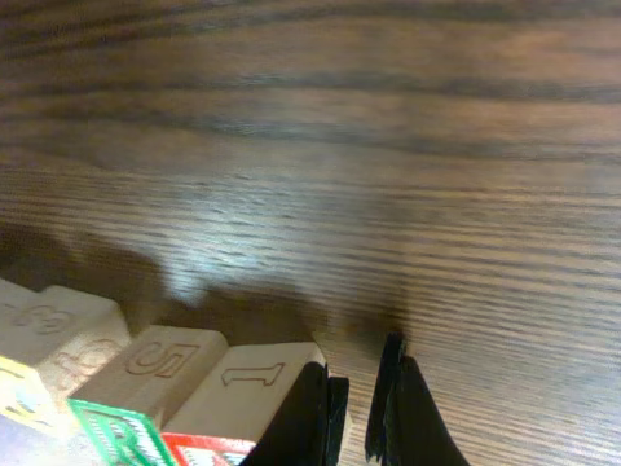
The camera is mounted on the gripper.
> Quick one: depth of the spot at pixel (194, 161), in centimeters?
9.7 cm
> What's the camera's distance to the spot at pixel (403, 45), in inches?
2.7 in
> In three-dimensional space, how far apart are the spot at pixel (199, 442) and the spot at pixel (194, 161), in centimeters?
6.2 cm
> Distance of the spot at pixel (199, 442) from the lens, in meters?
0.093 m
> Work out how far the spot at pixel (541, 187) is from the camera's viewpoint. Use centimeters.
6.9 cm
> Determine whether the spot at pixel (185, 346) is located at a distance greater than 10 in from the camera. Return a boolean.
false
